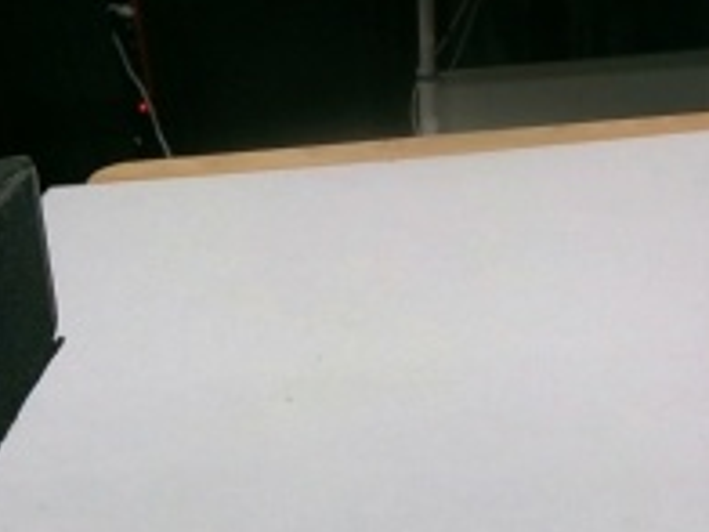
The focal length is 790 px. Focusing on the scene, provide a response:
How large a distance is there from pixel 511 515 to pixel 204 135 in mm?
2062

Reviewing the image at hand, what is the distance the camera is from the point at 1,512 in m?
0.225

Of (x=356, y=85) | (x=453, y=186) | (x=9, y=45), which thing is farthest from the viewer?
(x=356, y=85)

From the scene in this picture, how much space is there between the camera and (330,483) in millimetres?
228

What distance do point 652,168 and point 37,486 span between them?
13.74 inches

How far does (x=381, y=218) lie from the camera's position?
15.66 inches

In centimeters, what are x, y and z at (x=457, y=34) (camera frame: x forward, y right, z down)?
(207.0, 27.3, -61.7)

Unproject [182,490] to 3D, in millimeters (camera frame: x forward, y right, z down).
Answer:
(228, -50, 64)

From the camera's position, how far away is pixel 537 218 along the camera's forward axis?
385mm

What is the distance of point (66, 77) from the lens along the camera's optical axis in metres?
1.531

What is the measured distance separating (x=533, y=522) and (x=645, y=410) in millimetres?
62

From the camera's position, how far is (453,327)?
11.82 inches

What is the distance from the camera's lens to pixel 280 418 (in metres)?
0.257

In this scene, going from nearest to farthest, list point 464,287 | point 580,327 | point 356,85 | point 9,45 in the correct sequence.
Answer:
point 580,327
point 464,287
point 9,45
point 356,85

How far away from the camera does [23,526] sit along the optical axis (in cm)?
22.0

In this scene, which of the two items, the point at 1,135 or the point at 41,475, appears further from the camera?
the point at 1,135

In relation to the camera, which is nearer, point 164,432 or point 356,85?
point 164,432

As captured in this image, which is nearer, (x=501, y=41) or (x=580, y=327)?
(x=580, y=327)

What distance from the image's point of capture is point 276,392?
10.59 inches

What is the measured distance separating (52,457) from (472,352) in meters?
0.144

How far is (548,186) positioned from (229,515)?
10.68 inches

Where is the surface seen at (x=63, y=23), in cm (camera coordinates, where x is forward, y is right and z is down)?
(148.4, -56.4, -47.0)

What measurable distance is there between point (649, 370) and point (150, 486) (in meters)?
0.165
